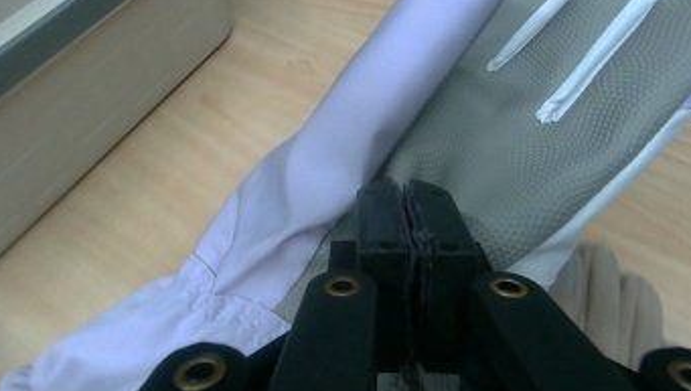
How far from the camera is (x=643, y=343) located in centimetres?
18.8

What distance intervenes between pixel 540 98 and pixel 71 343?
0.740 feet

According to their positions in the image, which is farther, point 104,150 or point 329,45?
point 329,45

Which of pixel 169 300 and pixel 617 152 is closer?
pixel 617 152

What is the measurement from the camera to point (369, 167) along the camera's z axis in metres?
0.124

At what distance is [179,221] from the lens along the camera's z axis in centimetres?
24.5

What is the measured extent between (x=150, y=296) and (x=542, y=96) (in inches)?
7.54

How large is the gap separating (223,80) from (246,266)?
0.153 meters

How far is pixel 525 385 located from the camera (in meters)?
0.055

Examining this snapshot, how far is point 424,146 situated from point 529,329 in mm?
84

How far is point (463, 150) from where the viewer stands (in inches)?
5.18

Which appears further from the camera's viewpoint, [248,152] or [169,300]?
[248,152]

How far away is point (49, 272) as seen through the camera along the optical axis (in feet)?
0.773

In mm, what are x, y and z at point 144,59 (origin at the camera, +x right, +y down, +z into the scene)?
(-118, -80, 261)

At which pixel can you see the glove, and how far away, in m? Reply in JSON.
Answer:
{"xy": [535, 108], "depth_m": 0.123}

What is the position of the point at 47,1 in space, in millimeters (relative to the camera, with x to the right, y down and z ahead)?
(-242, -158, 361)

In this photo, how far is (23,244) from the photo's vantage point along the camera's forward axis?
0.246 meters

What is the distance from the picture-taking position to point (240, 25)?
32.8 cm
